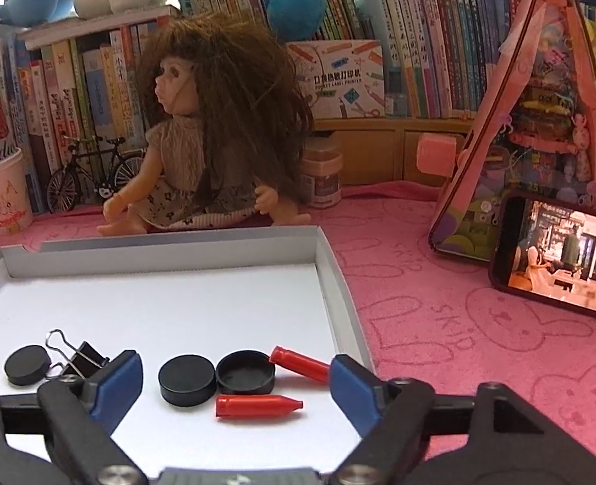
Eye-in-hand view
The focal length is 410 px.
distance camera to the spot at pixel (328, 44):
45.2 cm
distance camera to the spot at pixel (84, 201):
49.0 cm
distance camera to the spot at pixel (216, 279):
32.7 cm
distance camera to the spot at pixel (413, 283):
32.5 cm
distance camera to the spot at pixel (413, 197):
49.3 cm
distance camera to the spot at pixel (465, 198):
33.4 cm
